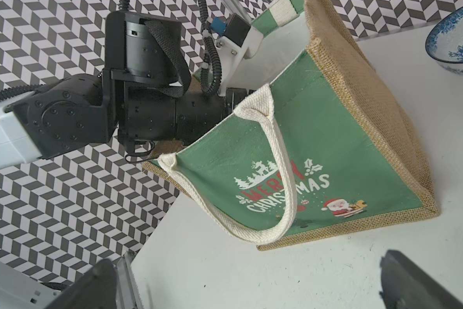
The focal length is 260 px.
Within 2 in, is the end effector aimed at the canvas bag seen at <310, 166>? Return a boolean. False
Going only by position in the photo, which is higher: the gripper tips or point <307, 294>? The gripper tips
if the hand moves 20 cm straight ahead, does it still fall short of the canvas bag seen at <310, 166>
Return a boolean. False
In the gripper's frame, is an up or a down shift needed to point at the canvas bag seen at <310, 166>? Down
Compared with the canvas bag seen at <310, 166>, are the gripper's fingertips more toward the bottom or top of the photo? Bottom
